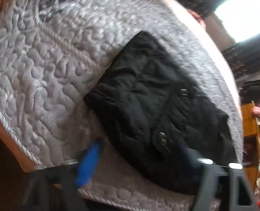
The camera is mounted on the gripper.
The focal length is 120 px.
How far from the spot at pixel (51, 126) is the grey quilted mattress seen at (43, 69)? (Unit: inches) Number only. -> 3.2
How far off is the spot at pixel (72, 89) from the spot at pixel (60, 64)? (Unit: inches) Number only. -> 1.8
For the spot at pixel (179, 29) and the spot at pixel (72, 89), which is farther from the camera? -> spot at pixel (179, 29)
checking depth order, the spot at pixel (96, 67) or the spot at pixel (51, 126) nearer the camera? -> spot at pixel (51, 126)
